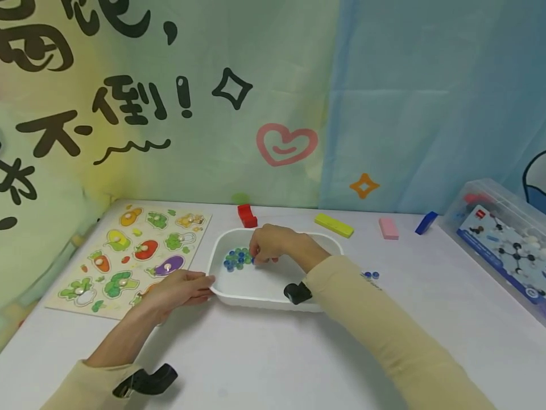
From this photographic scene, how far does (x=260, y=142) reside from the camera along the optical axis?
56.0 centimetres

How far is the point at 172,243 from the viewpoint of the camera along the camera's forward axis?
596 millimetres

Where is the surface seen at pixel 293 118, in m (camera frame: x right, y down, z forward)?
(0.037, -0.180, 0.524)

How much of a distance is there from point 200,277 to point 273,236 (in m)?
0.141

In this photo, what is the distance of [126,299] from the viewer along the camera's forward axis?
0.499 meters

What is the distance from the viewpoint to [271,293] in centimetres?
50.8

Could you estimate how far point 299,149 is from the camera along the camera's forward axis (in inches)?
22.54

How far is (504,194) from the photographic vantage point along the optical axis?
536mm

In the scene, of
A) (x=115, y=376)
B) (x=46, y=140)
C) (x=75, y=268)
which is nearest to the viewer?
(x=115, y=376)

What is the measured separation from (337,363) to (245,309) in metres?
0.174

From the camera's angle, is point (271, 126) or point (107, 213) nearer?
point (271, 126)

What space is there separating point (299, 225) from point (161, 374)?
402 mm

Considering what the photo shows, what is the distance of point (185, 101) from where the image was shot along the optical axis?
0.495 meters

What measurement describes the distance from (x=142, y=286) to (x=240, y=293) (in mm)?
185

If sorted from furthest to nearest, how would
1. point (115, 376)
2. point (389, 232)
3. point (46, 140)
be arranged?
point (389, 232), point (46, 140), point (115, 376)

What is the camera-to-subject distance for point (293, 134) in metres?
0.543

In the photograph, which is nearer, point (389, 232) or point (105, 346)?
point (105, 346)

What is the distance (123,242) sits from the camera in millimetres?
590

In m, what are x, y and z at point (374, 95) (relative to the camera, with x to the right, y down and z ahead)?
(0.169, -0.204, 0.473)

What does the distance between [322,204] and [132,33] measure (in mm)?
521

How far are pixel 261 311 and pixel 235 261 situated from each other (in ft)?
0.402

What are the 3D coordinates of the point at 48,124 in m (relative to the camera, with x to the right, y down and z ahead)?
(-0.367, -0.146, 0.450)

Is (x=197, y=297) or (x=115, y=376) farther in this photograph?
(x=197, y=297)
